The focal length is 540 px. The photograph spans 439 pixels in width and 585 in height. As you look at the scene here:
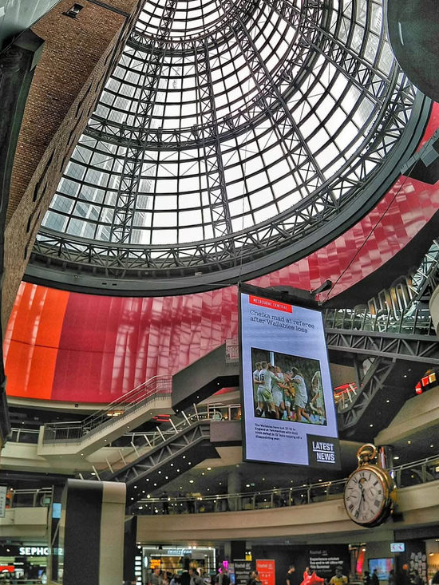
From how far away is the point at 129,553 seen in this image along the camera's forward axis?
37769mm

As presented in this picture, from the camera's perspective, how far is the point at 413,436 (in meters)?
29.4

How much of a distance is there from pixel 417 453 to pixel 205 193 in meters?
28.2

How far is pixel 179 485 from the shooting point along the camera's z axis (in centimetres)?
4358

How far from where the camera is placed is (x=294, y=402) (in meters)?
23.3

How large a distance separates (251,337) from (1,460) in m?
24.2

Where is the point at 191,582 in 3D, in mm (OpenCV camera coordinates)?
(-1590, 16325, 31022)

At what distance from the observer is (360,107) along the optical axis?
1506 inches

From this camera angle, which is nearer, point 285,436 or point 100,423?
point 285,436

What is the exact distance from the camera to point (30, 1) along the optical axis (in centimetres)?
302

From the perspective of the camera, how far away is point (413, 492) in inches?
928

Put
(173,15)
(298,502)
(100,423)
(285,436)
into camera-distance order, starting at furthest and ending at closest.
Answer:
1. (173,15)
2. (100,423)
3. (298,502)
4. (285,436)

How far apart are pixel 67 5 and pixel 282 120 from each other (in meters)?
26.9

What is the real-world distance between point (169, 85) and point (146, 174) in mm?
8455

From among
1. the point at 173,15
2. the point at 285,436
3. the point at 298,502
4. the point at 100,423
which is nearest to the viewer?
the point at 285,436

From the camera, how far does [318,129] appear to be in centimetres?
4239

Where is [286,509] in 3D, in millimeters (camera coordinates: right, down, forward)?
(3896, 12662, 31940)

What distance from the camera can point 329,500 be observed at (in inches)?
1163

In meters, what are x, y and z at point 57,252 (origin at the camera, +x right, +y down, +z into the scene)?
(-13.45, -3.32, 45.26)

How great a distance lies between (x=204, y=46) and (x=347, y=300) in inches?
1112

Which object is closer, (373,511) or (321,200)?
(373,511)

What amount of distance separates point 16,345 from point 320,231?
24959mm

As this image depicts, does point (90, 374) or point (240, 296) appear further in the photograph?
point (90, 374)
